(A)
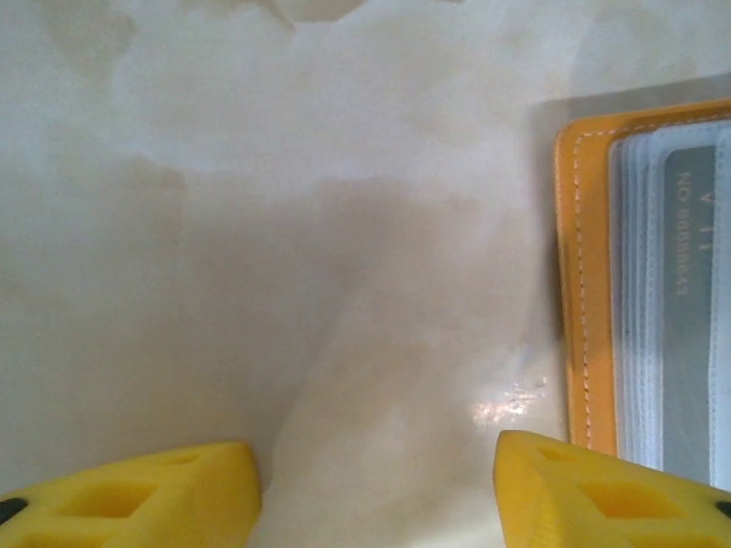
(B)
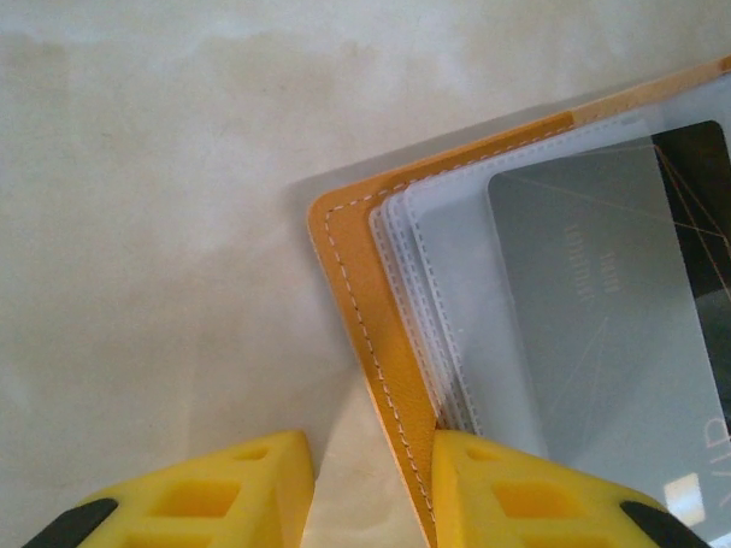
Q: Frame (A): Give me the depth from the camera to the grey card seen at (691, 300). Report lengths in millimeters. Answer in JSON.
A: {"estimate_mm": 99}
